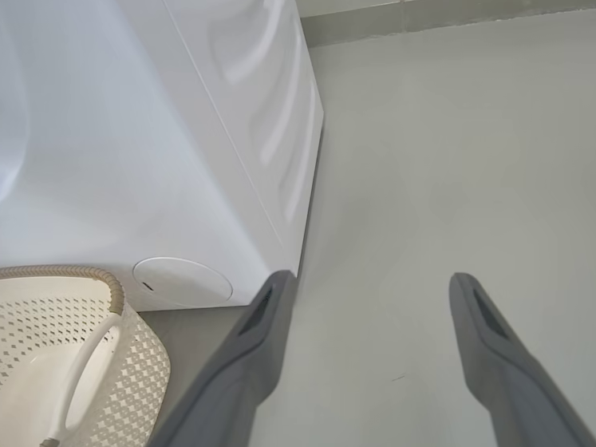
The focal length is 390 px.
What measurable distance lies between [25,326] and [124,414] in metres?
0.230

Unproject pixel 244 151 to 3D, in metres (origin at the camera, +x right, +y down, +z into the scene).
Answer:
(-0.048, -0.066, 0.366)

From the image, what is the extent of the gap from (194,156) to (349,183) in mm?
318

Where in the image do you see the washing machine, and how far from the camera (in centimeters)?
[128,131], 29.3 centimeters

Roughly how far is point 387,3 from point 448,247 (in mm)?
601

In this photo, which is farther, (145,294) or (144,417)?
(145,294)

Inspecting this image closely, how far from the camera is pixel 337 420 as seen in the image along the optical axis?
1.221 ft

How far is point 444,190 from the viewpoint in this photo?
0.518 meters

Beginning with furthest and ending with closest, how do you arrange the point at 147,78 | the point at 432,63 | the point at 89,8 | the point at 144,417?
the point at 432,63
the point at 144,417
the point at 147,78
the point at 89,8

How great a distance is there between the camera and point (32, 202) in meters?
0.371

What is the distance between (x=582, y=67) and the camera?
0.601 metres

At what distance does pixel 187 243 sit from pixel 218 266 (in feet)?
0.134

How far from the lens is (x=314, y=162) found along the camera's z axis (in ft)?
1.980

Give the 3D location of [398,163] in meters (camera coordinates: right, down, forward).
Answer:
(0.153, -0.092, 0.580)

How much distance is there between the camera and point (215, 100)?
0.319 m

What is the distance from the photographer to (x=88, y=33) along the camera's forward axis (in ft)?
0.792

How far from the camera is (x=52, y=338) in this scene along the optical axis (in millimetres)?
532

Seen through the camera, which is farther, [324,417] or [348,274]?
[348,274]

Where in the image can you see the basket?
(16, 274)
